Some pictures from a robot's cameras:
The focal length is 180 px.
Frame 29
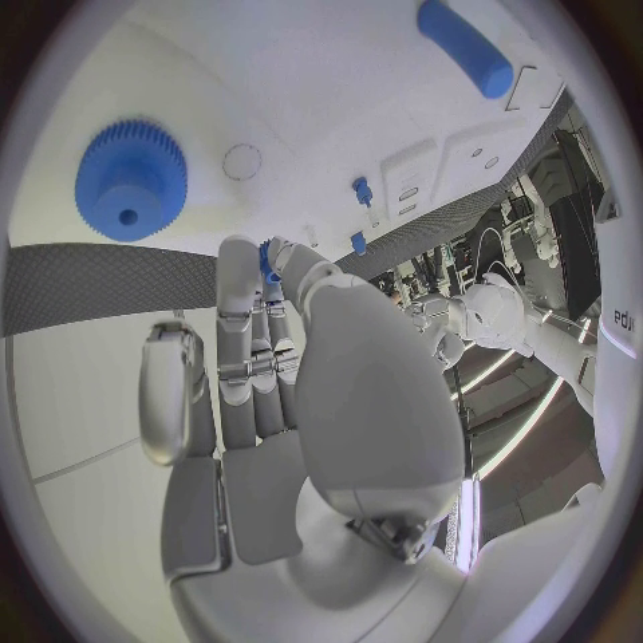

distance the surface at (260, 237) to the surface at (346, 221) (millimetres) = 102
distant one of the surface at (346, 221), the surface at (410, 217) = surface at (410, 217)
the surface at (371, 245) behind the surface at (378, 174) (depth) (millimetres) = 191
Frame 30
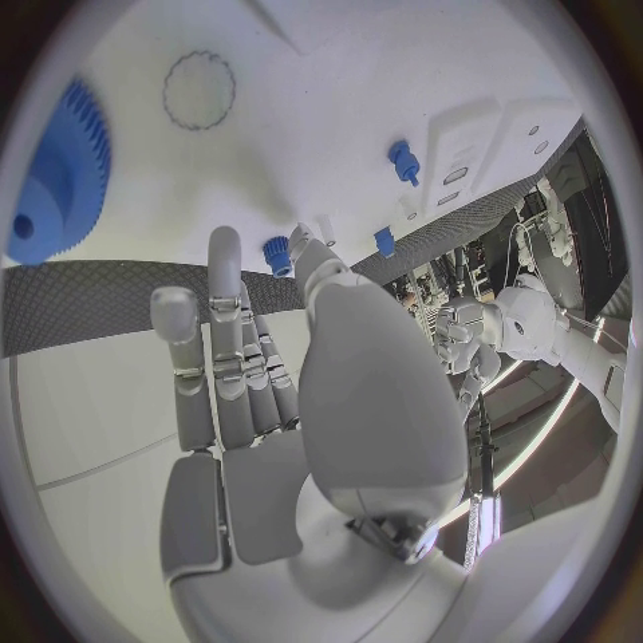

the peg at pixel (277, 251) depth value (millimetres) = 129
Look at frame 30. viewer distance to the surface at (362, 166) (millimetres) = 92
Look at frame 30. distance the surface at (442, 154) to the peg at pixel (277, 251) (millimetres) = 131
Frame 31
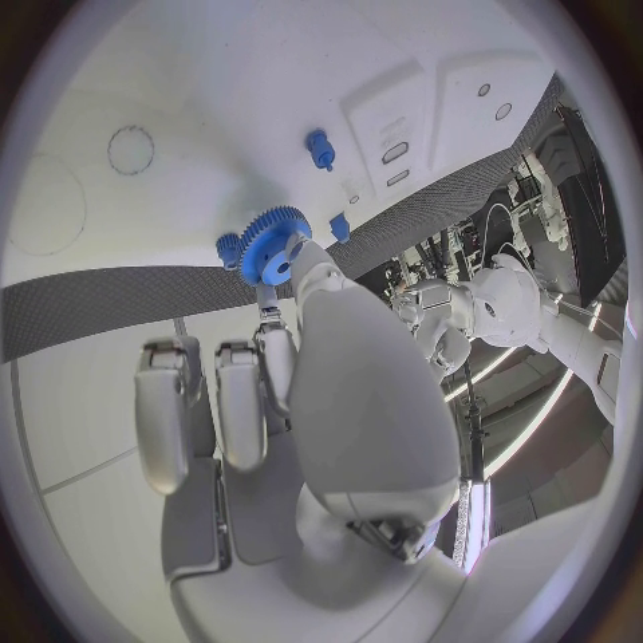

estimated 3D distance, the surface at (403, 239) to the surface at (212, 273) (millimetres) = 429
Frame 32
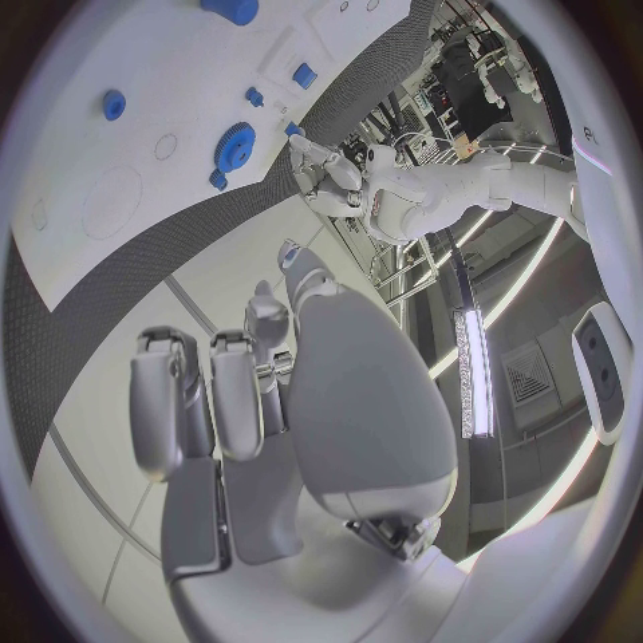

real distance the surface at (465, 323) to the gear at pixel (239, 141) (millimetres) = 775
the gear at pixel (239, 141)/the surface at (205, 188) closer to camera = gear at pixel (239, 141)
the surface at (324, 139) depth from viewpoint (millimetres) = 427
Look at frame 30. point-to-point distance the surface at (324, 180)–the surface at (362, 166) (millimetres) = 24
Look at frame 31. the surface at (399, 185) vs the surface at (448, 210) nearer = surface at (399, 185)
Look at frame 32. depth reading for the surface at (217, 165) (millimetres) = 180
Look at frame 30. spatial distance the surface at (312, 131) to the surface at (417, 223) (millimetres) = 192
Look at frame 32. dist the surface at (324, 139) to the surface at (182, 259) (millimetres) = 457
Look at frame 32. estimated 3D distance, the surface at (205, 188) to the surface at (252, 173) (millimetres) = 118
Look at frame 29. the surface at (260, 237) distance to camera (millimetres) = 169
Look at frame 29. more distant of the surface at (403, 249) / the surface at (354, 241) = surface at (403, 249)
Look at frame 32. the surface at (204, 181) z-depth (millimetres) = 194
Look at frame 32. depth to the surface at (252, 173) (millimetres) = 292
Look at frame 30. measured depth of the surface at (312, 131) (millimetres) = 63
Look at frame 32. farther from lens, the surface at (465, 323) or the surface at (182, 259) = surface at (465, 323)
